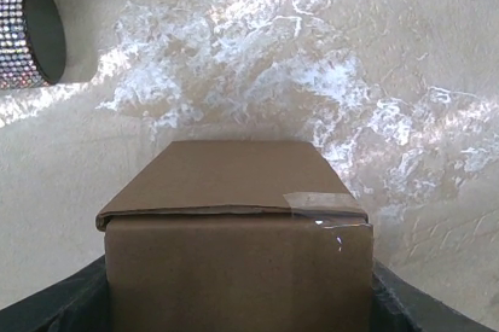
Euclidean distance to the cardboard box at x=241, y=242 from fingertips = 4.5 cm
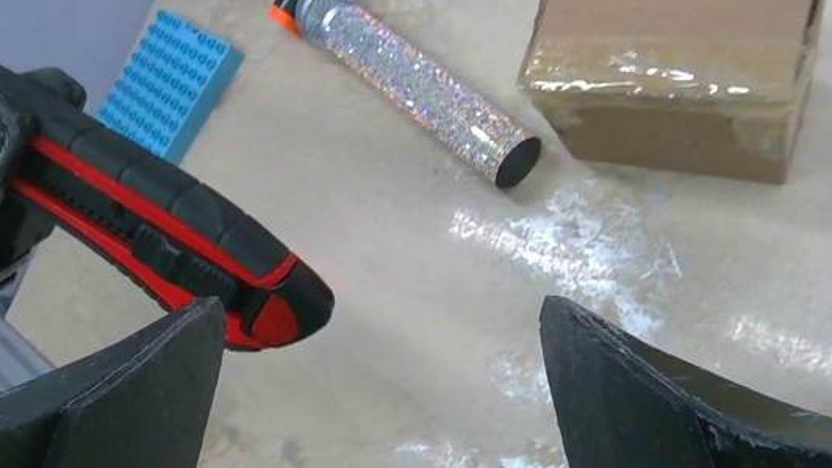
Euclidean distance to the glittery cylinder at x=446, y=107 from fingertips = 25.7 cm
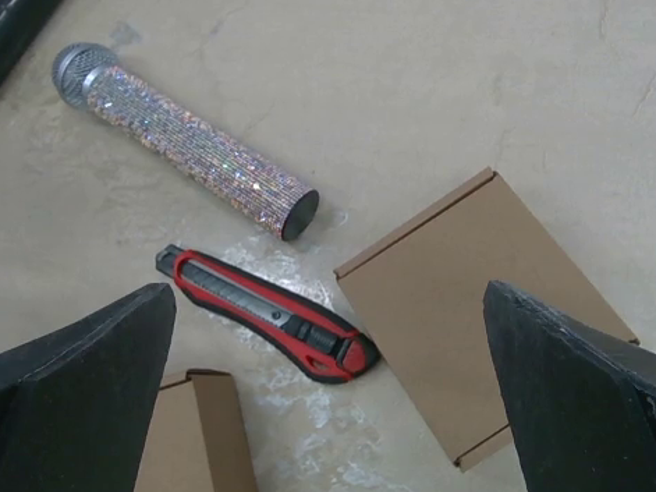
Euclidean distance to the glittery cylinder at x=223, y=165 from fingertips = 21.8 cm
